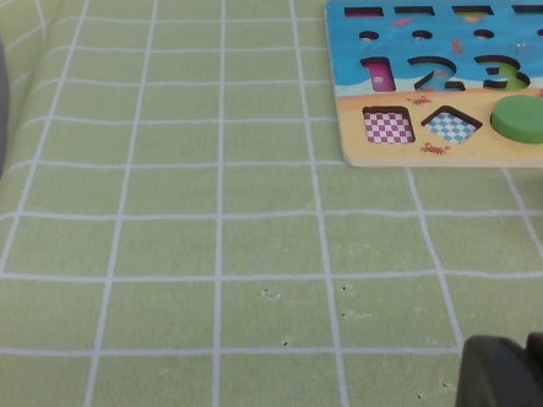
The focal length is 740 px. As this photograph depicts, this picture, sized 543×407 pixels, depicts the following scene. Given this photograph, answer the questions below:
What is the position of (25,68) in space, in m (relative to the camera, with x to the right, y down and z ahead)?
(-0.180, -0.099, 0.540)

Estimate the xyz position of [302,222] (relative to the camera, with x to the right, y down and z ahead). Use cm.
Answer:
(1.4, 0.9, 34.7)

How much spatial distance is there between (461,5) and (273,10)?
0.124 metres

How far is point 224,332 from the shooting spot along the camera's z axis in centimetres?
29.6

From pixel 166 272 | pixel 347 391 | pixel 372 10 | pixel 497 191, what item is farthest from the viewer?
pixel 372 10

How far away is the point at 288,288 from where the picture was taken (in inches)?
12.39

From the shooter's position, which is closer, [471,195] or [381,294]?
[381,294]

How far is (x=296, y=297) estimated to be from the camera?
1.021ft

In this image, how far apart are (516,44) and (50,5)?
328 mm

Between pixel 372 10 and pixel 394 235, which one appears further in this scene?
pixel 372 10

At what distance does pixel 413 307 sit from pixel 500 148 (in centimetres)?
11.9

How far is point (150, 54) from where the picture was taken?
18.32 inches

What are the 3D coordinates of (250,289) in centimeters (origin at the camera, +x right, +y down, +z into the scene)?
(-0.9, 3.7, 31.4)

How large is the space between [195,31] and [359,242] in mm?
220

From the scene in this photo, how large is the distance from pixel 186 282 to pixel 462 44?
0.249 m

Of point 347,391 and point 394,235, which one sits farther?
point 394,235

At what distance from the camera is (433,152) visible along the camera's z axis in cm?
38.4

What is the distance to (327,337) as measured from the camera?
29.6 centimetres

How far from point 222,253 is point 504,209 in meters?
0.135

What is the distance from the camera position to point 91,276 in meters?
0.318

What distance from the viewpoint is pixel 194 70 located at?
1.481 feet

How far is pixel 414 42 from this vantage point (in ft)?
1.529

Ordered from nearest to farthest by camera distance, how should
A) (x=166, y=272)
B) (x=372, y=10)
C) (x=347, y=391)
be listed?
(x=347, y=391), (x=166, y=272), (x=372, y=10)
